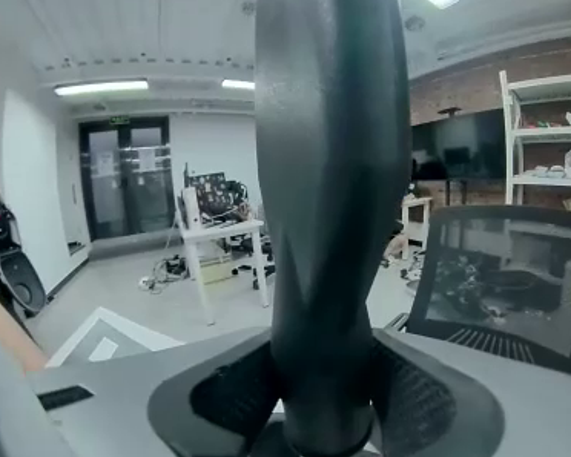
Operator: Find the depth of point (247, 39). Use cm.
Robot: 263.0
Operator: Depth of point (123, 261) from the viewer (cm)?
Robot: 406.3
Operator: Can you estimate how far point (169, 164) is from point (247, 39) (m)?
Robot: 3.348
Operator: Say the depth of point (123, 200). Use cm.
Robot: 476.5
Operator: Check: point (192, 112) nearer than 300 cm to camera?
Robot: no
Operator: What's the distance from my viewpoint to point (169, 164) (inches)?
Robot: 197.7
